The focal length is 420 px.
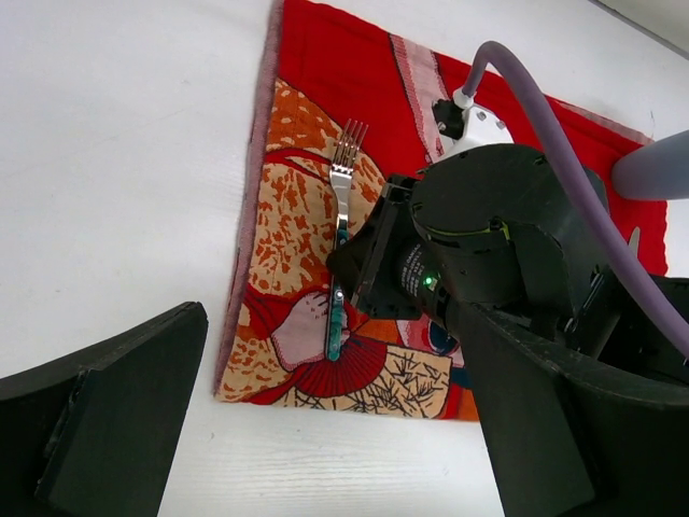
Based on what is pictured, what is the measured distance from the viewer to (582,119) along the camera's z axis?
0.512 metres

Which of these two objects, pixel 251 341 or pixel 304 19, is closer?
pixel 251 341

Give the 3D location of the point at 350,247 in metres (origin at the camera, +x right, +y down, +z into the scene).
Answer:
(0.002, -0.014, 0.331)

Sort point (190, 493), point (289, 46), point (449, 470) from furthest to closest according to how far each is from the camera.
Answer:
point (449, 470)
point (289, 46)
point (190, 493)

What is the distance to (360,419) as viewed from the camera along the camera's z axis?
1.248 ft

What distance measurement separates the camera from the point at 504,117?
464mm

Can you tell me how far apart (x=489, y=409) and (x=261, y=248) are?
0.851 ft

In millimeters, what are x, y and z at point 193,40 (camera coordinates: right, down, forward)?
(-131, -190, 355)

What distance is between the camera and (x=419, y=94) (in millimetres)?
426

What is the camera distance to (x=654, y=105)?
58.4 centimetres

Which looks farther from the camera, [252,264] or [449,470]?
[449,470]

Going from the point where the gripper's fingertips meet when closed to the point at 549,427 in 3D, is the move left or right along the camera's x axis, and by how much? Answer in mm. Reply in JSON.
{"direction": "right", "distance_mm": 47}

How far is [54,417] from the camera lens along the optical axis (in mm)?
74

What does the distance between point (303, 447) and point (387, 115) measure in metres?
0.315

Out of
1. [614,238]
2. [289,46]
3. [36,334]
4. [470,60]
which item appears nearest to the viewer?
[614,238]

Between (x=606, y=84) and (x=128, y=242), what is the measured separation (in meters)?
0.601

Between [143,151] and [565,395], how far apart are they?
0.346 m

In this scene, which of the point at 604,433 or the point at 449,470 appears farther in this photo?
the point at 449,470

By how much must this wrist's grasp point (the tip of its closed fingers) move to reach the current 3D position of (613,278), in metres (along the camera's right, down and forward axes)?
(0.128, -0.010, 0.043)

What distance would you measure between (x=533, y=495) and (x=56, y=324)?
32.7 centimetres

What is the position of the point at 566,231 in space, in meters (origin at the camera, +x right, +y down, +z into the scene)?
(0.079, -0.012, 0.151)

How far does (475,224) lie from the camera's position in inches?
6.25

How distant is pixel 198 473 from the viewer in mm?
327

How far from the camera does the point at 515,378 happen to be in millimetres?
102

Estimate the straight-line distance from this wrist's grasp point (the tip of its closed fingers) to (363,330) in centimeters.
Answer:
23.8

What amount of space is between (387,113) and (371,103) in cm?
1.8

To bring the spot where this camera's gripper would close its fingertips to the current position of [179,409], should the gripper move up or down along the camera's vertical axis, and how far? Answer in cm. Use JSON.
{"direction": "down", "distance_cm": 2.8}
